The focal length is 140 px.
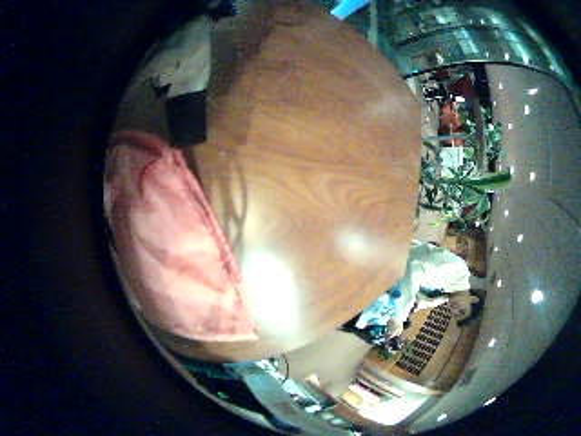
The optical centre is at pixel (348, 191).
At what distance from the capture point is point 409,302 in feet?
1.509

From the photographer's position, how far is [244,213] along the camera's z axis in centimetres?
10.5

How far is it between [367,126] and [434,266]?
2.155 feet

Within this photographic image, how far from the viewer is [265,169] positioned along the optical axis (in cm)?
11.6

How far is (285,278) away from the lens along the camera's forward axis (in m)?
0.136

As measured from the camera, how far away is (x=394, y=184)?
0.287 metres

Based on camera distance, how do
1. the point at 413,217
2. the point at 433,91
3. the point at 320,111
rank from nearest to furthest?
the point at 320,111 → the point at 413,217 → the point at 433,91

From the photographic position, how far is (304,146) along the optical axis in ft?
0.463

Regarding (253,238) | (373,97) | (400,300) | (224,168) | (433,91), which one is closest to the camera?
(224,168)

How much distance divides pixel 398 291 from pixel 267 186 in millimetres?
616

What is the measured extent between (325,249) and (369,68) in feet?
1.066

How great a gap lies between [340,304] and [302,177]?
0.234 meters

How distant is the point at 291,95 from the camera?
122 millimetres

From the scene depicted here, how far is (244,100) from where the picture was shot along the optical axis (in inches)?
3.57

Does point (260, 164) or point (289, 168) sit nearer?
point (260, 164)

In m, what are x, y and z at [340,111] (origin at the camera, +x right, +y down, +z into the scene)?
(-0.011, -0.110, 0.170)

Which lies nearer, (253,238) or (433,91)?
(253,238)

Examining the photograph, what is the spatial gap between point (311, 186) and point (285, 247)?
75 millimetres

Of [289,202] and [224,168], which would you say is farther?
[289,202]

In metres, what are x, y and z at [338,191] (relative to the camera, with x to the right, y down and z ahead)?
(-0.013, 0.000, 0.181)

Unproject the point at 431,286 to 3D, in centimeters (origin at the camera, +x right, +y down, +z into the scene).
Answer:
(46.4, 52.9, 59.2)

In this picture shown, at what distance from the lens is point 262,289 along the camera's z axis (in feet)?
0.379

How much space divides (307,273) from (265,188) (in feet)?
0.391
